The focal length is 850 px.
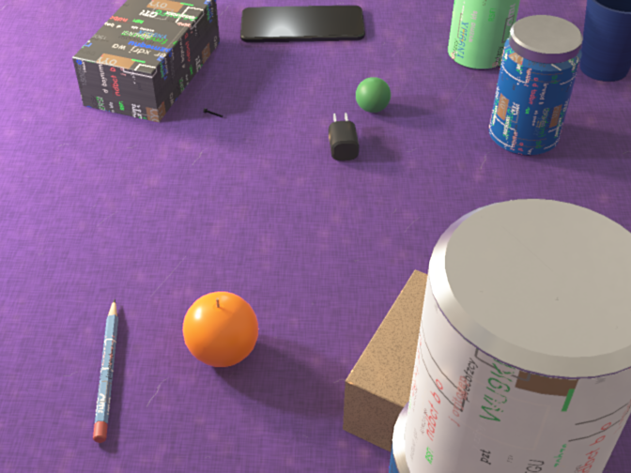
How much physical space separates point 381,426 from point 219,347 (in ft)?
0.47

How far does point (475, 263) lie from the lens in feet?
0.89

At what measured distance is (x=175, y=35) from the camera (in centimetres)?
97.6

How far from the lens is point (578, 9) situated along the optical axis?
1.14m

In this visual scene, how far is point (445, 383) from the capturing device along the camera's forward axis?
27.7 centimetres

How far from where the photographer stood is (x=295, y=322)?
76.6cm

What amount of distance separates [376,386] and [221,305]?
14.9cm

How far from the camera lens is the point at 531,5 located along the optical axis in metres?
1.15

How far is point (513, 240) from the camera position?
27.8 cm

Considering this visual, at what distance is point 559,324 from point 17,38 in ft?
3.28

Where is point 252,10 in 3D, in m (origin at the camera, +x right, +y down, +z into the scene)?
(-0.084, -0.298, 1.127)

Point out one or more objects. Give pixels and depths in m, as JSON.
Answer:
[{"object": "jar", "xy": [535, 84], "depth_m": 0.861}, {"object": "pencil", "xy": [106, 376], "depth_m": 0.710}, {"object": "box", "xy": [146, 55], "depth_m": 0.946}, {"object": "can", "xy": [532, 341], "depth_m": 0.249}]

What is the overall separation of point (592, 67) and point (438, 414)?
0.82 m

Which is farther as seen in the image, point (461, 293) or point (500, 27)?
point (500, 27)

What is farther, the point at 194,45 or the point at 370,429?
the point at 194,45

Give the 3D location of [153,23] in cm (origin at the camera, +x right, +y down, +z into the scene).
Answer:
(-19.0, -24.9, 99.3)

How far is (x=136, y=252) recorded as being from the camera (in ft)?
2.71

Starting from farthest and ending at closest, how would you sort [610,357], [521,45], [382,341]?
[521,45] → [382,341] → [610,357]
